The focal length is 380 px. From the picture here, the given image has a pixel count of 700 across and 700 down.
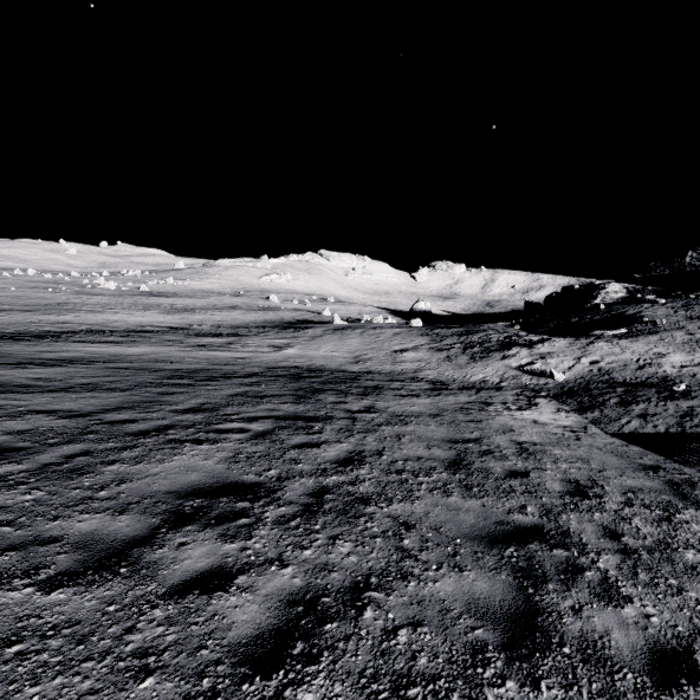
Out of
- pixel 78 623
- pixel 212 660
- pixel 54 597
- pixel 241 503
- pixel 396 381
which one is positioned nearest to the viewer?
pixel 212 660

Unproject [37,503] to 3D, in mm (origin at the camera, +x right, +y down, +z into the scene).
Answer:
(-3949, 1933, 4815)

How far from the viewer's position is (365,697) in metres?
2.72

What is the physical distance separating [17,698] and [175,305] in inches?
2037

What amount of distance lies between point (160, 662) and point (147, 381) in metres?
11.4

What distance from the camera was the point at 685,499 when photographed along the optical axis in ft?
22.9

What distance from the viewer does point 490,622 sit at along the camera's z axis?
3.52m

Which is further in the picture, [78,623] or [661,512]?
[661,512]

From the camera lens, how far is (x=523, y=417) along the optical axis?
12.9 metres

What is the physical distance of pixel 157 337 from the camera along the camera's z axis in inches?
1025

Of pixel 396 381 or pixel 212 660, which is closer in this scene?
pixel 212 660

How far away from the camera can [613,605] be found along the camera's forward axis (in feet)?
12.7

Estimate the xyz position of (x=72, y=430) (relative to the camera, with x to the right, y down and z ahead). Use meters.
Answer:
(-5.44, 1.59, 7.45)

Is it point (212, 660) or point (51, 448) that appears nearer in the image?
point (212, 660)

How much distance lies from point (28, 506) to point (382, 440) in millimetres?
6097

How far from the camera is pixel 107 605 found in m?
3.32

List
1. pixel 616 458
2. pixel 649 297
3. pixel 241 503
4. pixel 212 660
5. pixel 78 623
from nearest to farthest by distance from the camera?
1. pixel 212 660
2. pixel 78 623
3. pixel 241 503
4. pixel 616 458
5. pixel 649 297

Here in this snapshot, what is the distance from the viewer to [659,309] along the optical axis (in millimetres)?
38165

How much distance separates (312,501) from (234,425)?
3.80m

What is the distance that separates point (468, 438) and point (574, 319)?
3721cm

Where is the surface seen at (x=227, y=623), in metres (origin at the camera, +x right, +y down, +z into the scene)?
(-1.03, 2.31, 3.25)

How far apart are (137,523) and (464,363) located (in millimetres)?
20214

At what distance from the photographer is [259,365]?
18.6 metres
